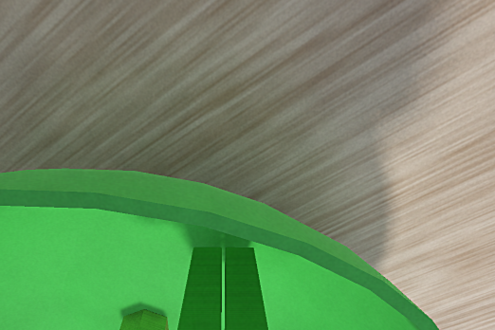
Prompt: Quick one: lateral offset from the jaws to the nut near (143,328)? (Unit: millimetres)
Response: 33 millimetres left, approximately.

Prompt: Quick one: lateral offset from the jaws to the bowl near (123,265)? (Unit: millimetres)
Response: 39 millimetres left, approximately.

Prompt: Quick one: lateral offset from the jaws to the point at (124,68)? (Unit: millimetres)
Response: 27 millimetres left, approximately.

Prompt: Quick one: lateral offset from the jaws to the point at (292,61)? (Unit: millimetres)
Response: 20 millimetres right, approximately.

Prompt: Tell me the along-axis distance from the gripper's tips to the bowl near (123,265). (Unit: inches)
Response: The bowl near (123,265) is 0.4 inches ahead.

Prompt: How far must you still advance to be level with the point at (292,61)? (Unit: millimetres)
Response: About 13 millimetres.

